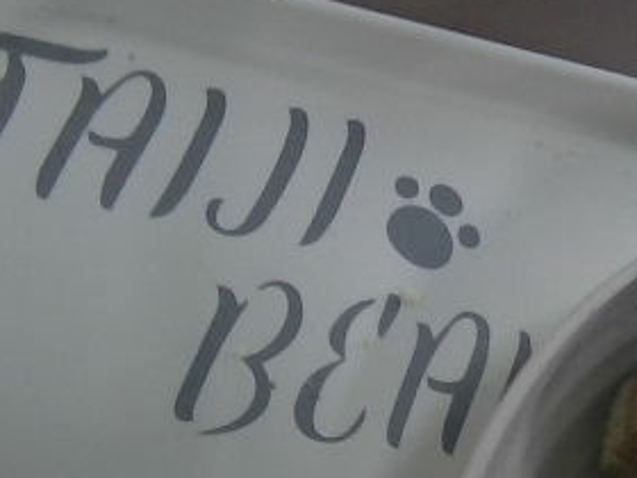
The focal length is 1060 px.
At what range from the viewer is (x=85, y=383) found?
186mm

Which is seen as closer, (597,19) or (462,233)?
(462,233)

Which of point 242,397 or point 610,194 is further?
point 610,194

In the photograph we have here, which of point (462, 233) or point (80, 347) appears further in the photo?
point (462, 233)

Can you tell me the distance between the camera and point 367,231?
20.9 cm

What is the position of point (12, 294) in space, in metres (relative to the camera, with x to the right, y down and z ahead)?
(-0.053, 0.010, 0.187)

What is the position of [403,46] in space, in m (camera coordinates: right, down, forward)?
(0.018, -0.040, 0.219)

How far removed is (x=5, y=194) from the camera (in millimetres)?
193

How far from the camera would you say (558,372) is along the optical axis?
7.81 inches

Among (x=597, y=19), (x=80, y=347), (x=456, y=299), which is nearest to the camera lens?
(x=80, y=347)

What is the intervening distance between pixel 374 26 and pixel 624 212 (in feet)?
0.221

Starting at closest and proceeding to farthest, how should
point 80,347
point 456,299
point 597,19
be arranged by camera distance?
point 80,347 < point 456,299 < point 597,19

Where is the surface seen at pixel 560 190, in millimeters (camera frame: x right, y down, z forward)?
(52, -11, 224)

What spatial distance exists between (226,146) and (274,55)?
0.022m

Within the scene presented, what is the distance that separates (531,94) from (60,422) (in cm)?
11.8

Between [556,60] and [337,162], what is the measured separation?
2.15 inches

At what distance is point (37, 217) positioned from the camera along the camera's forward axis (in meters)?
0.193

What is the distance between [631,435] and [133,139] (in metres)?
0.106

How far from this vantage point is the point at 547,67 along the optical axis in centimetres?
22.5

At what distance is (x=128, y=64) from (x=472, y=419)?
0.310ft

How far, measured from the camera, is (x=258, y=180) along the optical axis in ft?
0.676

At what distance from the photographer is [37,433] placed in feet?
0.594

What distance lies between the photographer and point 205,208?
20.2 centimetres
